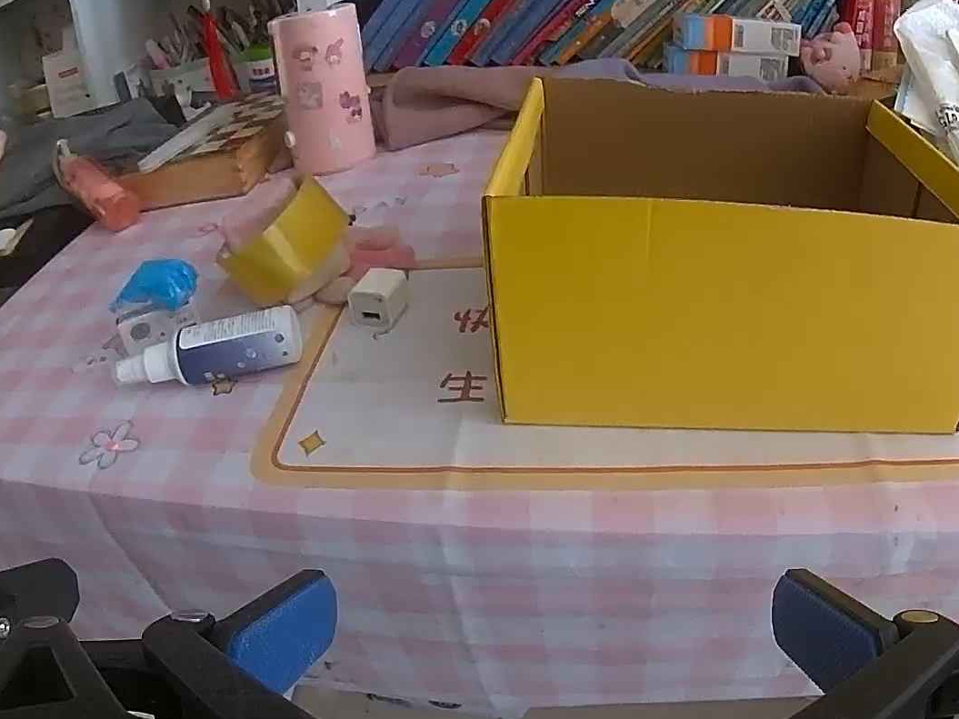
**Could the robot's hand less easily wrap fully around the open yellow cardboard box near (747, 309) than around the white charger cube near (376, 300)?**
yes

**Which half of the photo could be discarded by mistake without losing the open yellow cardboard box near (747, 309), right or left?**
left

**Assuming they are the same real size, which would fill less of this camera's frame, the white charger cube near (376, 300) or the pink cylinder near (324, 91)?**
the pink cylinder

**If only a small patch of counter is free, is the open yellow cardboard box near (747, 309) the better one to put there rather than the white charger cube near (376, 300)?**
no

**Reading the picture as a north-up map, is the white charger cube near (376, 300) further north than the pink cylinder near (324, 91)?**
no

